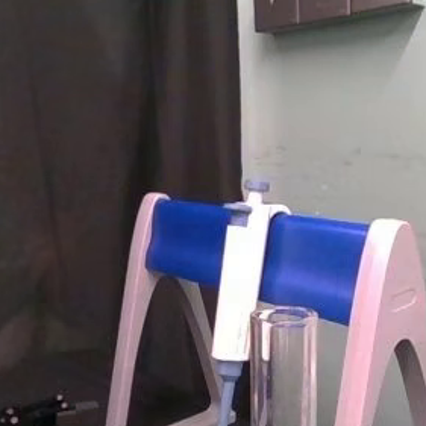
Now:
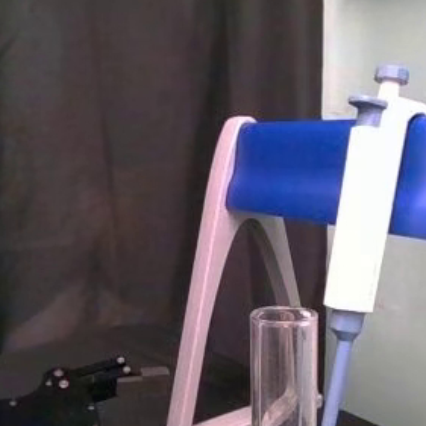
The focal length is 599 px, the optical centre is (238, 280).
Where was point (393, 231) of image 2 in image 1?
[262, 298]
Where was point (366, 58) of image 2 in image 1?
[276, 112]
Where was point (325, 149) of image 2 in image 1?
[217, 229]
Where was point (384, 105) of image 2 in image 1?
[249, 210]
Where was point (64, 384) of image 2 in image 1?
[14, 420]
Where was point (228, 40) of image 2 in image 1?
[156, 98]
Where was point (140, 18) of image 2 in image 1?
[76, 83]
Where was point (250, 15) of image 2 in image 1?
[176, 76]
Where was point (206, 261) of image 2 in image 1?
[131, 310]
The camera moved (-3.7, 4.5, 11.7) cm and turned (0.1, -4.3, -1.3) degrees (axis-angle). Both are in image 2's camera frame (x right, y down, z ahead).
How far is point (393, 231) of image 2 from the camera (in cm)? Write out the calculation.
Match in image 1: (262, 298)
Lens distortion: small
With the camera's turn undone = (262, 298) rotated by (-0.1, 4.3, 1.3) degrees = (307, 300)
Parallax in x = 307 - 393 = -86 px
Pixels from centre = 307 - 238 = 69 px
Depth = (focal length * move right - pixels from centre * move ahead) / parallax = (599 * (-3.7) - 69 * 11.7) / (-86) = (-2216.3 - 807.3) / (-86) = -3023.6 / (-86) = 35.2 cm
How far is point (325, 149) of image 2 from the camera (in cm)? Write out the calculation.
Match in image 1: (217, 229)
Lens distortion: small
With the camera's turn undone = (217, 229) rotated by (-0.1, 4.3, 1.3) degrees = (263, 230)
Parallax in y = 230 - 149 = 81 px
Pixels from centre = 230 - 280 = -50 px
Depth = (focal length * move down - pixels from centre * move ahead) / parallax = (599 * 4.5 - (-50) * 11.7) / 81 = (2695.5 - (-585)) / 81 = 3280.5 / 81 = 40.5 cm
